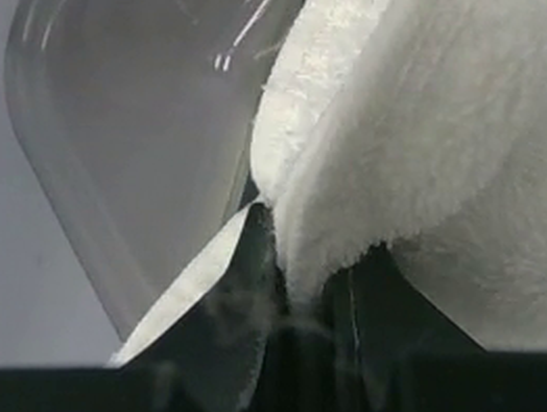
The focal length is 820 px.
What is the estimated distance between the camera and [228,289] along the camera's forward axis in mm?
106

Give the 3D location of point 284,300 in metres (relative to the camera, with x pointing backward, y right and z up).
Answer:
(-0.102, 0.002, -0.011)

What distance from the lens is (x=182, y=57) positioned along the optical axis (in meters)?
0.349

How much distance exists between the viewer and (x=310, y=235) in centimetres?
11.5

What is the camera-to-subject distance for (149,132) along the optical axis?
34.7 centimetres

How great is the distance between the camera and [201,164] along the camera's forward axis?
0.356 metres

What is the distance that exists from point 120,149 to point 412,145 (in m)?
0.225

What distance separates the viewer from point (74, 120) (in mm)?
326

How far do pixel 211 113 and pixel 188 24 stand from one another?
4.4 centimetres

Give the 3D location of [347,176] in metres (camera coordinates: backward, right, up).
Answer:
(-0.119, 0.011, 0.004)

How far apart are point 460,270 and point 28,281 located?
28.8 centimetres

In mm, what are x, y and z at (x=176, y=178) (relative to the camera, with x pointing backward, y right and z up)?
(-342, -39, 12)

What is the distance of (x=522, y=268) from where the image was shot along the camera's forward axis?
0.458 feet

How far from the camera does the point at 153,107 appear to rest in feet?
1.153

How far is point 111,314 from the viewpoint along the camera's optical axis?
303 millimetres

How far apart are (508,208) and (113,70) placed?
0.228 metres

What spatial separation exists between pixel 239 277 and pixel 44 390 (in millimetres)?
74

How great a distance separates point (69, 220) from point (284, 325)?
0.226 meters
